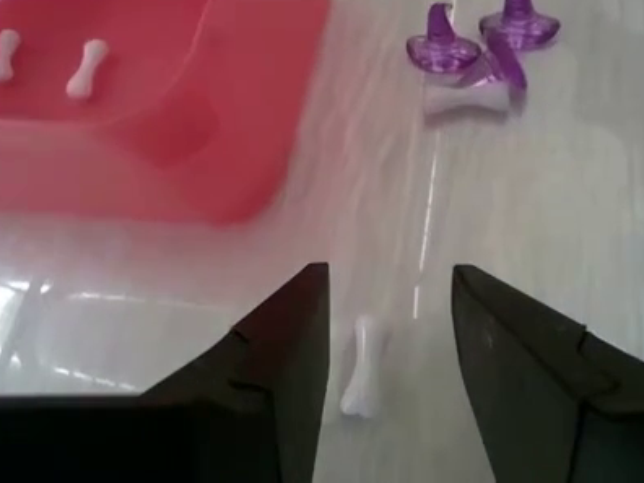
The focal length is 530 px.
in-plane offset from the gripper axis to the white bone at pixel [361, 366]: Left by 0.2 inches; down by 1.2 inches.
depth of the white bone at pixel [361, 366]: 5.3 inches.
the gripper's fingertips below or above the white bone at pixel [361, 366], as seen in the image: Above.
